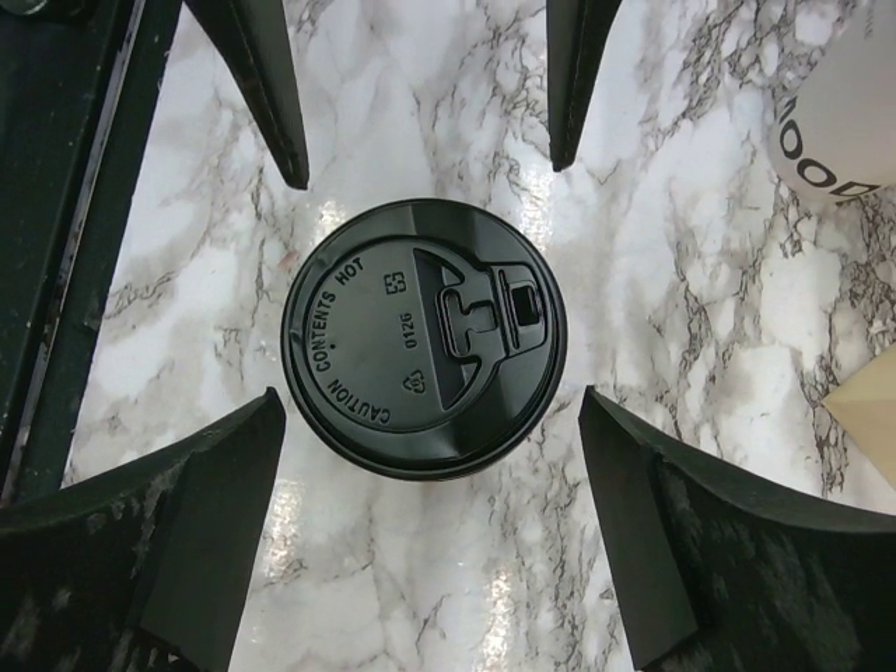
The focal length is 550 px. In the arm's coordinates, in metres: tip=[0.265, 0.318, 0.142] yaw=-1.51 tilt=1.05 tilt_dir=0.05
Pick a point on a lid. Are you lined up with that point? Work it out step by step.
Lid: at (424, 340)
Where the gripper would land, going straight down: (430, 413)
Offset right in the picture ≈ -0.002 m
Offset up in the picture ≈ 0.021 m
Picture right, in the arm's axes = (cos(yaw), sin(yaw)) = (cos(-1.51), sin(-1.51)) = (0.061, -0.998)
Picture up, in the arm's axes = (-sin(yaw), cos(yaw)) = (0.998, 0.061)
Move = offset right × picture right + offset up × picture up = -0.002 × (0.061, -0.998) + 0.021 × (0.998, 0.061) = (0.021, 0.003) m
Target = tip + move = (0.265, 0.318) + (0.021, 0.003) = (0.286, 0.321) m
Distance to move = √(0.021² + 0.003²) = 0.021 m
Lined up (within 0.02 m)? 0.021 ≥ 0.02, so no
